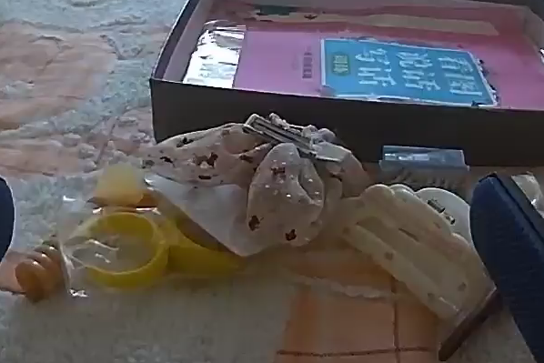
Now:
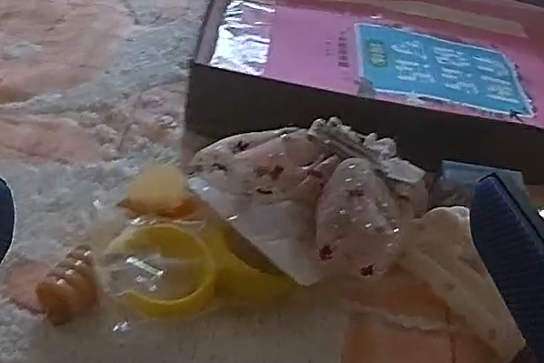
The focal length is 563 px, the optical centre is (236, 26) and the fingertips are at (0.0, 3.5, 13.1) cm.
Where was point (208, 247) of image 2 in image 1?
[160, 229]
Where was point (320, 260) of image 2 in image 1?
[251, 230]
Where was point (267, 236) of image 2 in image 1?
[211, 216]
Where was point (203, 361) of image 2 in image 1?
[156, 325]
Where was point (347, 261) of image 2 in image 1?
[278, 231]
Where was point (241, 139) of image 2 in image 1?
[187, 136]
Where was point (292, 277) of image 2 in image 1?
[232, 249]
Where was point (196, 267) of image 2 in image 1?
[148, 245]
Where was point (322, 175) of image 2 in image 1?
[254, 160]
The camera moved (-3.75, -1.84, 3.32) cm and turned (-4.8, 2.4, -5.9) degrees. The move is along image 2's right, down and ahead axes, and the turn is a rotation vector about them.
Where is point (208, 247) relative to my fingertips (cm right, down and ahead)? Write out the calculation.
In image 1: (160, 229)
Lens distortion: noticeable, but triangulation still works here
With the camera's turn undone = (160, 229) rotated by (4.8, -2.4, 5.9) degrees = (120, 169)
Disparity in x = 120 − 208 = -88 px
Pixels from centre = 120 − 236 = -116 px
Depth = (focal length × move right − pixels from centre × move ahead) ÷ disparity = (563 × (-3.75) − (-116) × 3.32) ÷ (-88) = (-2111.25 − (-385.12)) ÷ (-88) = -1726.13 ÷ (-88) = 19.6 cm
Right of the camera ≈ -1.0 cm
Down from the camera ≈ 8.1 cm
From the fingertips = (right, down, depth) − fingertips = (-1.0, 8.1, 19.6) − (0.0, 3.5, 13.1) = (-1.0, 4.6, 6.5) cm
Would closing now pinch that exact spot? no
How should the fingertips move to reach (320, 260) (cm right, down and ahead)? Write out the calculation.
In image 1: (251, 230)
Lens distortion: noticeable, but triangulation still works here
With the camera's turn undone = (251, 230) rotated by (4.8, -2.4, 5.9) degrees = (209, 178)
Disparity in x = 209 − 320 = -111 px
Pixels from centre = 209 − 236 = -27 px
Depth = (focal length × move right − pixels from centre × move ahead) ÷ disparity = (563 × (-3.75) − (-27) × 3.32) ÷ (-111) = (-2111.25 − (-89.64)) ÷ (-111) = -2021.61 ÷ (-111) = 18.2 cm
Right of the camera ≈ 2.9 cm
Down from the camera ≈ 8.1 cm
From the fingertips = (right, down, depth) − fingertips = (2.9, 8.1, 18.2) − (0.0, 3.5, 13.1) = (2.9, 4.6, 5.1) cm
Would closing now pinch that exact spot? no
